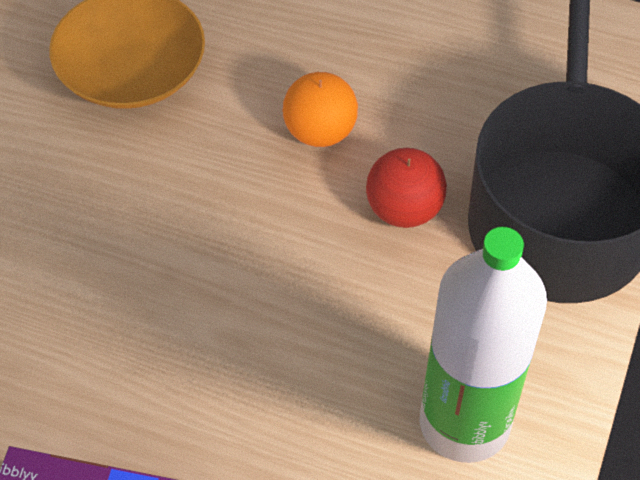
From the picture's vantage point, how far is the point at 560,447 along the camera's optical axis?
1277mm

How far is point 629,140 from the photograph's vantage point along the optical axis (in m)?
1.402

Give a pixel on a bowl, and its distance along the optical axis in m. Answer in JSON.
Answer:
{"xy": [127, 50], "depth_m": 1.543}

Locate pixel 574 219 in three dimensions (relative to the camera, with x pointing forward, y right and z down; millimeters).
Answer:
(1416, 269, -22)

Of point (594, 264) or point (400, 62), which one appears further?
point (400, 62)

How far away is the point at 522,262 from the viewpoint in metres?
1.059

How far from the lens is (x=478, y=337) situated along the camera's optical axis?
107.3cm

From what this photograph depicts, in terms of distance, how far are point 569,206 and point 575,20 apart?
195mm

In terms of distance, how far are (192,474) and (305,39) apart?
1.812ft

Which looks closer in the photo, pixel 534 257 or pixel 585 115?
pixel 534 257

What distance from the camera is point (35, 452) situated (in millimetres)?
1230

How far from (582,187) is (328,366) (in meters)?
0.348

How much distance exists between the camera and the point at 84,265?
1.386 meters

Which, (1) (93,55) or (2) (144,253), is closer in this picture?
(2) (144,253)

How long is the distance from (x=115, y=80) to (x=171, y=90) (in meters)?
0.093

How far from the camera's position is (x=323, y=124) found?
4.652ft

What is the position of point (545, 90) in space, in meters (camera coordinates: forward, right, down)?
(1.380, 0.232, -0.154)

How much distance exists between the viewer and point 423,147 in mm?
1473

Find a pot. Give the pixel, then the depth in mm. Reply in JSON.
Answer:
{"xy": [564, 178], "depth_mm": 1446}
